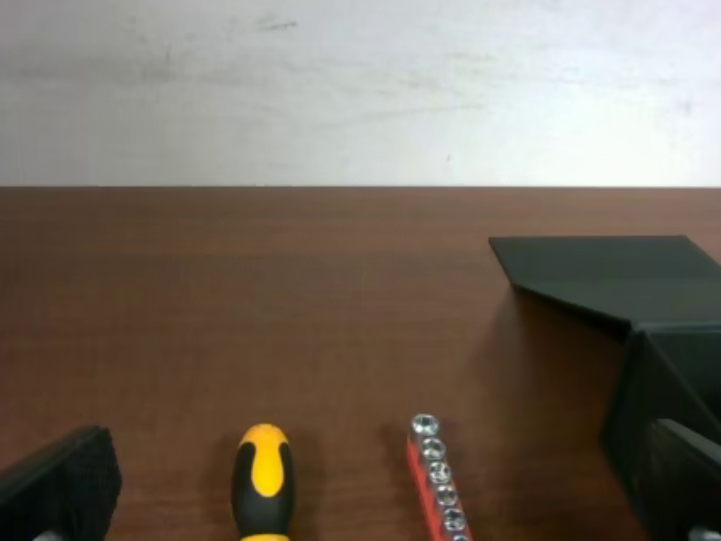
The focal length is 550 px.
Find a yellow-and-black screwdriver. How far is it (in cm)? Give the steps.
Position in the image: (262, 499)
Endpoints: (231, 492), (294, 492)
Span in the image = 294 − 231 = 63 px
Physical span ≈ 2.9 cm
Depth = focal length × physical span / span in the image = 550 × 2.9 / 63 = 25.3 cm
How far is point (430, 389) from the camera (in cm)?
36.1
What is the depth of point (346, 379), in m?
0.366
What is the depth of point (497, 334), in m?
0.414
